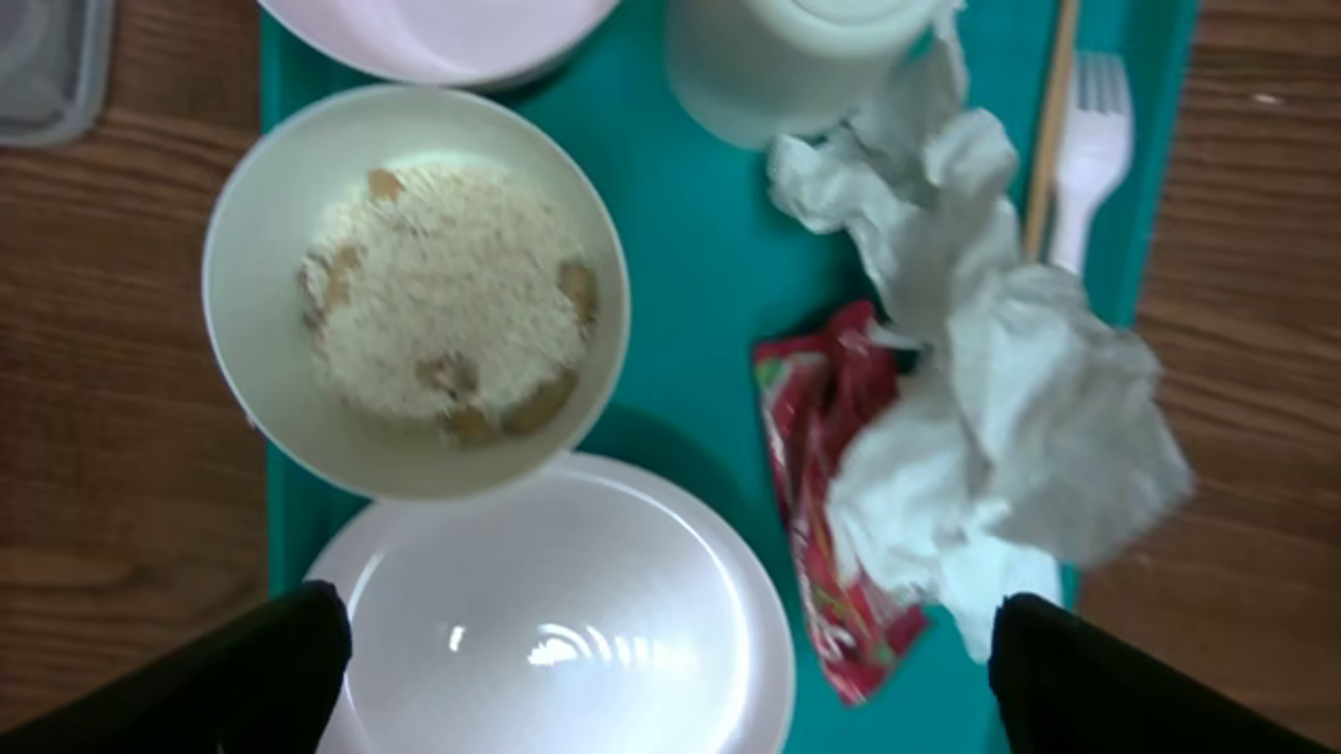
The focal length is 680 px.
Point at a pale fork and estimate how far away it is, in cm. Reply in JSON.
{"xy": [1096, 137], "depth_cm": 23.7}
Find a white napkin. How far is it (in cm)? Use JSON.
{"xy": [1017, 470], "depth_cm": 19.3}
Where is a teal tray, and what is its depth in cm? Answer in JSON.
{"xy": [715, 244], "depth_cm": 24.4}
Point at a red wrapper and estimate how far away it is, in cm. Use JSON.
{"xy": [826, 375], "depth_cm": 23.3}
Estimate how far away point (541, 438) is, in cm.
22.2
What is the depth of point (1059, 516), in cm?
18.8
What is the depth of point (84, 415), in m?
0.238
